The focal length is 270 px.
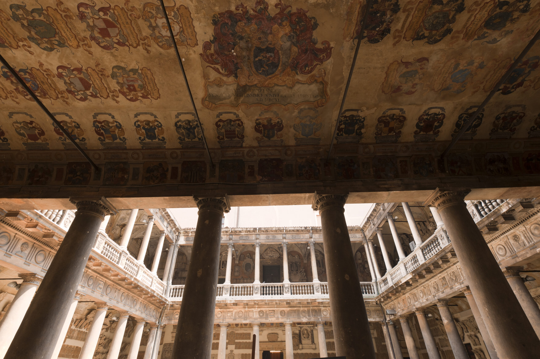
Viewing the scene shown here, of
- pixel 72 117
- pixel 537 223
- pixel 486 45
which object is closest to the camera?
pixel 486 45

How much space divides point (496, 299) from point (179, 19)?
21.2 ft

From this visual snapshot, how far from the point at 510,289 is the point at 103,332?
16.2 meters

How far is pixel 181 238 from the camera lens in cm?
1720

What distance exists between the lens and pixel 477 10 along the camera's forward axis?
3920 mm

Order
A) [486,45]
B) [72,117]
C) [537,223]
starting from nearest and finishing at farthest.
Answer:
[486,45]
[72,117]
[537,223]

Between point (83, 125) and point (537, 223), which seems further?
point (537, 223)

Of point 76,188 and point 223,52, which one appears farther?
point 76,188

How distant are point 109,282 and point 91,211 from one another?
6.67 meters

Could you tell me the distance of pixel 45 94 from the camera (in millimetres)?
4980

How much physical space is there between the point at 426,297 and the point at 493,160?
299 inches

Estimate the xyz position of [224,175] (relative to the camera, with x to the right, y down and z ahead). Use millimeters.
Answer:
(-975, -77, 5793)

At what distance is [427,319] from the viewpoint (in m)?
12.4

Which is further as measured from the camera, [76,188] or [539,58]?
[76,188]

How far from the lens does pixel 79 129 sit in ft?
18.2

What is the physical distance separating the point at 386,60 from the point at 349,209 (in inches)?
676

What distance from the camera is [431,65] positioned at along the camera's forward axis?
4617mm

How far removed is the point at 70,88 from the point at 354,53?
5.05 meters

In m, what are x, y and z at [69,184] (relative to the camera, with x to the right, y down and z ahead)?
(-4.27, 0.12, 5.72)

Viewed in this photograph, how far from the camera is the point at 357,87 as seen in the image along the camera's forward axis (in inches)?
195

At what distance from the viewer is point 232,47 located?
438 centimetres

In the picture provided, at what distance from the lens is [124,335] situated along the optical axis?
15852 mm

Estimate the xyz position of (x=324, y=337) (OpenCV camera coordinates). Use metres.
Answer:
(2.83, 8.20, 13.96)
